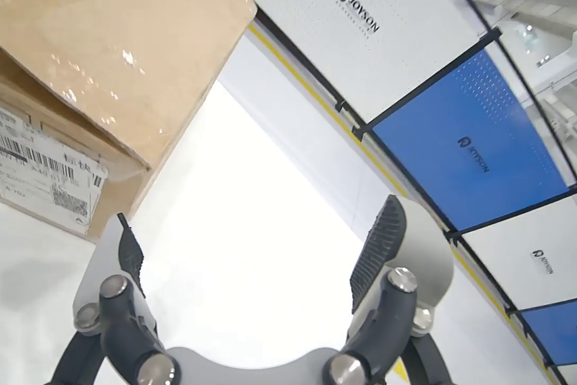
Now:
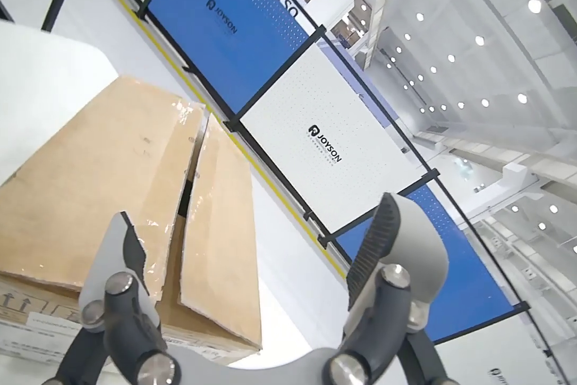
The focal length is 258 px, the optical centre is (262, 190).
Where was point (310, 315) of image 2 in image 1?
[340, 204]
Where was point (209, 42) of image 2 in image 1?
out of view
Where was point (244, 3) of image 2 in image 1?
out of view
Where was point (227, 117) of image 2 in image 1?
out of view
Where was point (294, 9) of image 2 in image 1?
out of view
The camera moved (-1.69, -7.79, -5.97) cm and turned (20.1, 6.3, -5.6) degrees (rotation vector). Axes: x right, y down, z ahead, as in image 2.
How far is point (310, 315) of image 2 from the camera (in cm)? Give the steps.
Match in image 1: (340, 204)
Lens distortion: small
Corrected for the turn = (340, 204) rotated by (-20.1, -6.3, 5.6) degrees = (309, 306)
Disparity in y = 306 - 315 = -9 px, too small to triangulate
Depth ≈ 161.9 cm
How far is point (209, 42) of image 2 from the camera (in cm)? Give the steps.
Match in image 1: out of view, so can't triangulate
Depth ≈ 241.5 cm
